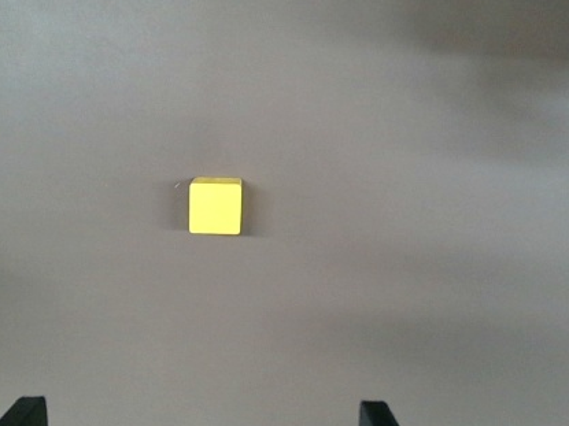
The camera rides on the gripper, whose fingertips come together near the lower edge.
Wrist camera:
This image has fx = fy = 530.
<question>How far do you have to raise or lower the gripper, in its own frame, to point straight at the small bright yellow cube at pixel 214,197?</question>
<answer>up: 4.2 centimeters</answer>
<question>distance camera the small bright yellow cube at pixel 214,197</question>
<answer>51.0 centimeters</answer>
